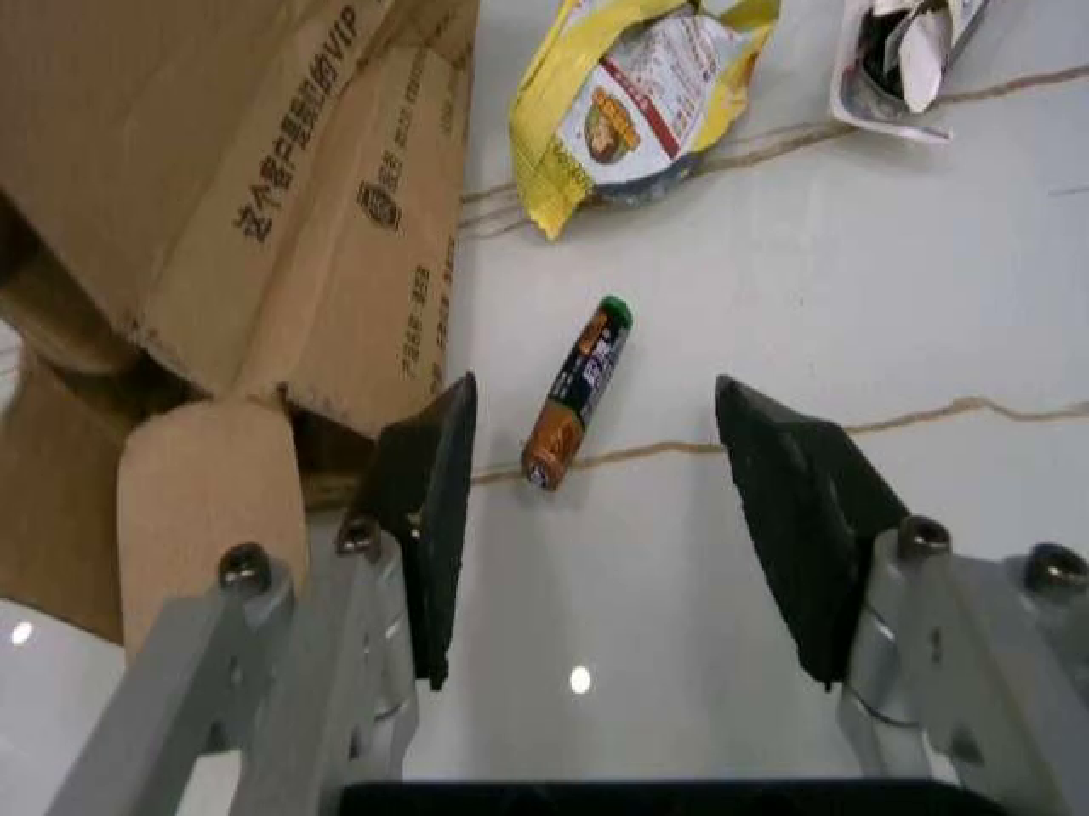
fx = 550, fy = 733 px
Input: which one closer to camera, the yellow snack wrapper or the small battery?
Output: the small battery
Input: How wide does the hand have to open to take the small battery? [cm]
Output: about 1.1 cm
